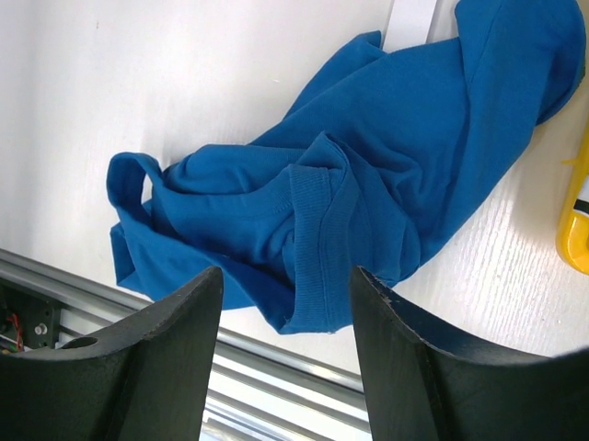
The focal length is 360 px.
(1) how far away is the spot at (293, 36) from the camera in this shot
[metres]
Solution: 0.30
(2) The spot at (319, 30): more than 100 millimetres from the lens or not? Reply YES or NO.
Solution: YES
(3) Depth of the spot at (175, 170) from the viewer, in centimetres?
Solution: 30
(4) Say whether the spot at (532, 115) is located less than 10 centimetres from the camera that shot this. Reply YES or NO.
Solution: NO
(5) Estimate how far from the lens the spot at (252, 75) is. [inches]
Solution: 12
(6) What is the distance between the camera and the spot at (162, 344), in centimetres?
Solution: 8
